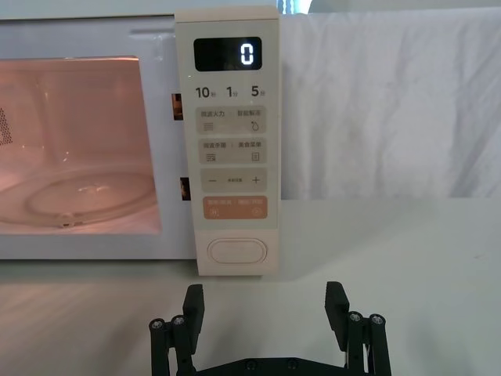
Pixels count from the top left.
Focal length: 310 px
From where the camera stands, is the display located at (216, 54) or the button located at (225, 251) closer?
Answer:
the display
Could you tell me the width of the display located at (216, 54) (centimetres)?
Answer:
2.3 centimeters
In the real world, how long is the button located at (225, 251) (centimetres)?
Answer:
5.7 centimeters
